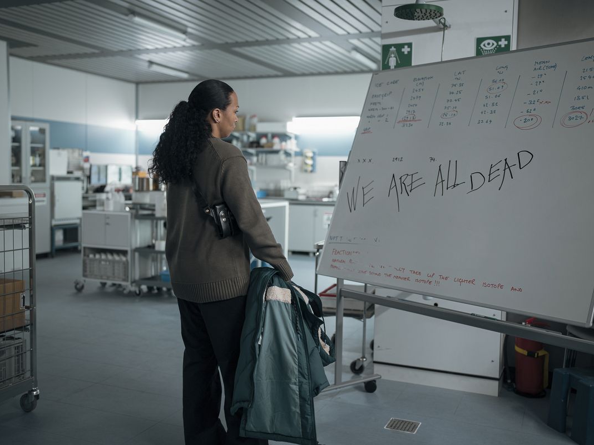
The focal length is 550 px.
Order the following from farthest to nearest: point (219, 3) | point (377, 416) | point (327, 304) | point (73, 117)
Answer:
point (73, 117) → point (219, 3) → point (327, 304) → point (377, 416)

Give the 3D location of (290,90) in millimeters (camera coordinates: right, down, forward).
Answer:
(-122, -2285, 9554)

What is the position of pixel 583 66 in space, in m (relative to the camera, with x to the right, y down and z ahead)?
(1.11, -0.61, 2.16)

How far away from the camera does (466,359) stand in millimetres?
3296

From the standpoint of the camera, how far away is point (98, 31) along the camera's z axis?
6812 millimetres

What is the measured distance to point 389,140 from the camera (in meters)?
2.70

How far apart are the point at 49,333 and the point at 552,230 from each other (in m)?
3.74

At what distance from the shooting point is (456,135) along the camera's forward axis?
8.07ft

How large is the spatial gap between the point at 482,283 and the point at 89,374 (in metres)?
2.47

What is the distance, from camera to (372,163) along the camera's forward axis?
8.93 feet

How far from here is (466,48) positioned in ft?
10.5

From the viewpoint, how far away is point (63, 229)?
8714 mm

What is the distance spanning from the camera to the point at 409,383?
3.42 meters

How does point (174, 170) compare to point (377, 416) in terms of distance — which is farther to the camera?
point (377, 416)

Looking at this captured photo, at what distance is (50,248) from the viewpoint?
8.02 meters

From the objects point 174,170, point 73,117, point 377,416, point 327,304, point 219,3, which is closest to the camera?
point 174,170

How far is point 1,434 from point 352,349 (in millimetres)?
2350

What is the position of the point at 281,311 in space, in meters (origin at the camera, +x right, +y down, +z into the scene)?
(-0.06, 0.34, 2.07)

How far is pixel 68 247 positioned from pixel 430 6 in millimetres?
7416

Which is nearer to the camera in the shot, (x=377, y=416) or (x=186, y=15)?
(x=377, y=416)

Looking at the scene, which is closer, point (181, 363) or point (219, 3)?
point (181, 363)

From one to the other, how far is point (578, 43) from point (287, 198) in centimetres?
697

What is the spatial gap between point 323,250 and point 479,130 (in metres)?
0.92
